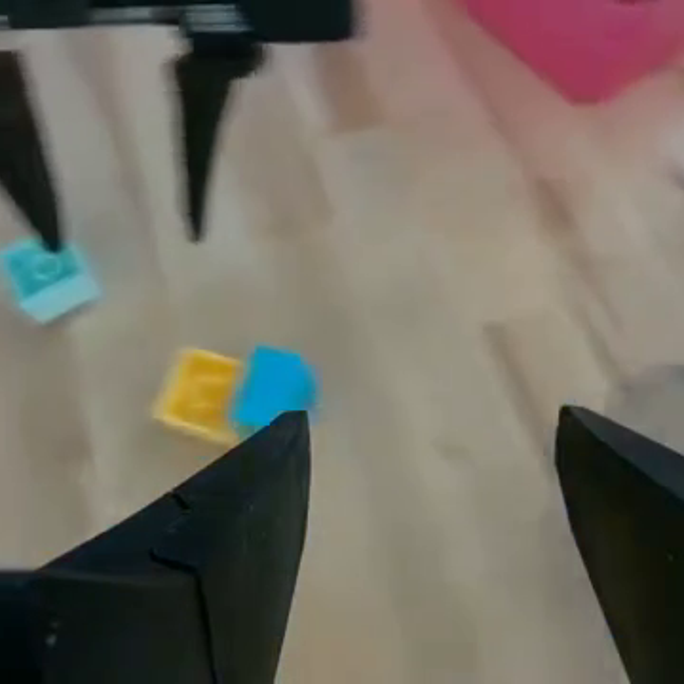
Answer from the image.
Q: To pass between the small blue block seen at 52,282 and the yellow block seen at 208,373 without going around either, which side of the small blue block seen at 52,282 should the fingers skim past, right or left?
A: Right
Q: To centre the small blue block seen at 52,282 in the photo, should the camera be panned left or right?
A: Left
